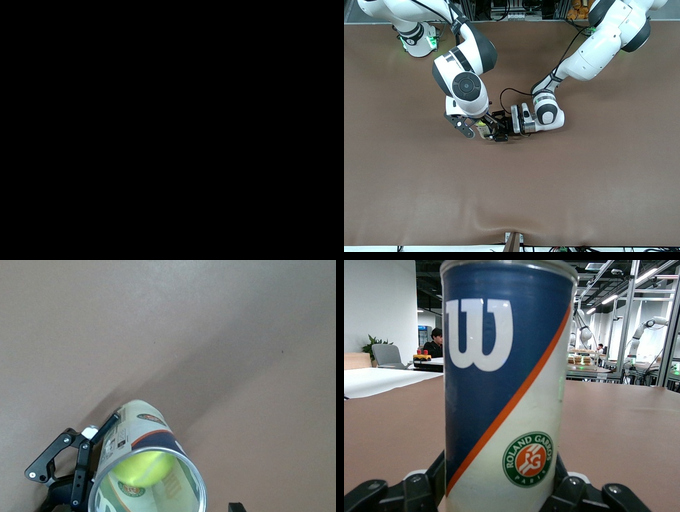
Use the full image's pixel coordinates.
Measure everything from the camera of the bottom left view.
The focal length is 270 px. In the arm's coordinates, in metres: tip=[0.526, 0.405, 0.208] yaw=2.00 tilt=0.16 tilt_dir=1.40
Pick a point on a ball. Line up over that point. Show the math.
Ball: at (143, 469)
Spot straight below the gripper: (144, 465)
Offset right in the picture: about -0.001 m
Offset up in the picture: about -0.004 m
Picture right, in the arm's axes = (cos(yaw), sin(yaw)) = (cos(2.00), sin(2.00)) = (-0.416, 0.909)
Picture up, in the arm's axes = (-sin(yaw), cos(yaw)) = (-0.909, -0.416)
Move = offset right * picture right + offset up * picture up = -0.001 * (-0.416, 0.909) + (-0.004) * (-0.909, -0.416) = (0.004, 0.001) m
Goal = tip + move = (0.526, 0.405) + (0.004, 0.001) = (0.530, 0.406) m
Length of the move = sqrt(0.004^2 + 0.001^2) = 0.004 m
Lined up before the move (within 0.02 m)? 0.004 < 0.02, so yes
